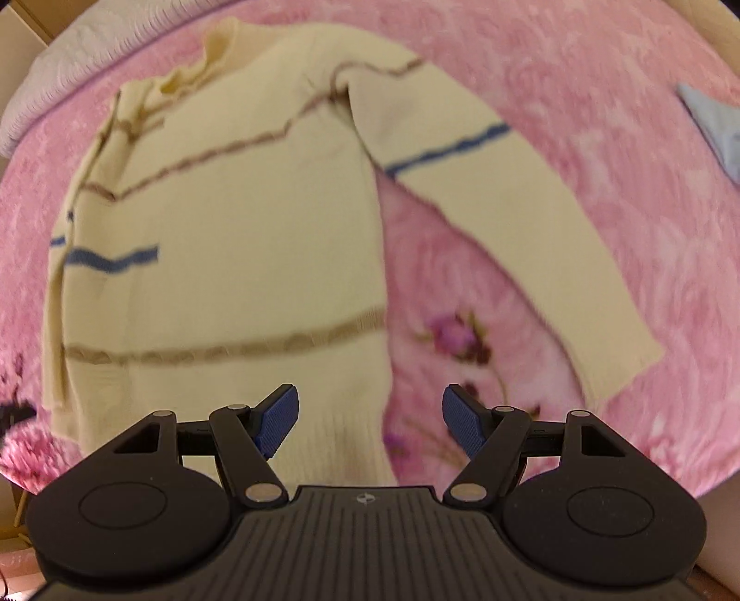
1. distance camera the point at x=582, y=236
about 24.4 centimetres
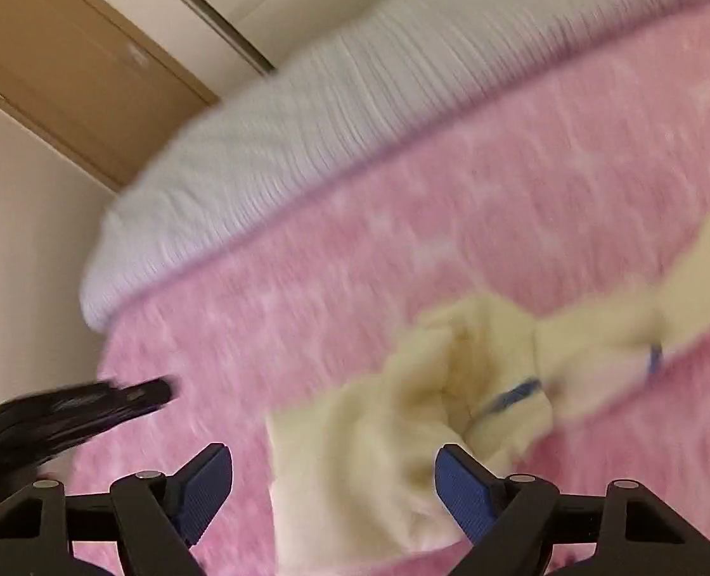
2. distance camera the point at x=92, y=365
about 201.0 centimetres
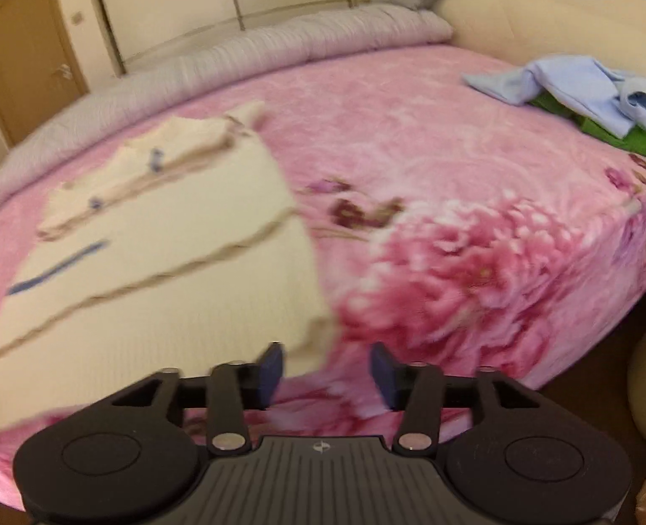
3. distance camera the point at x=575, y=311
about 27.6 centimetres
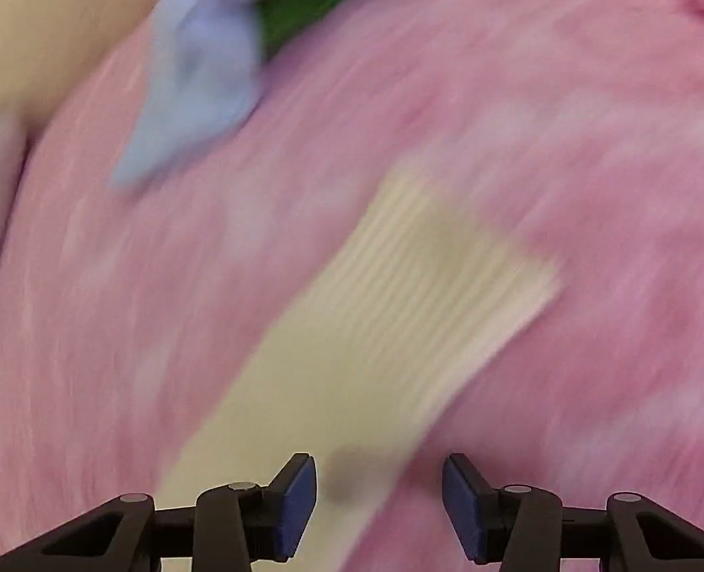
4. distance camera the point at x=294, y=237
about 23.6 centimetres
